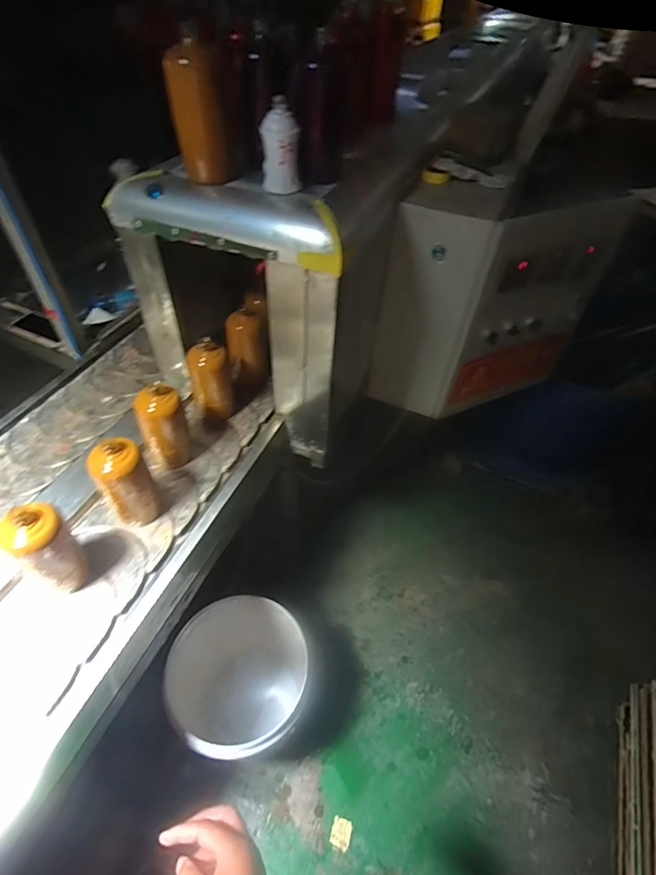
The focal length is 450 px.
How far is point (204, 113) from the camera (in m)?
0.652
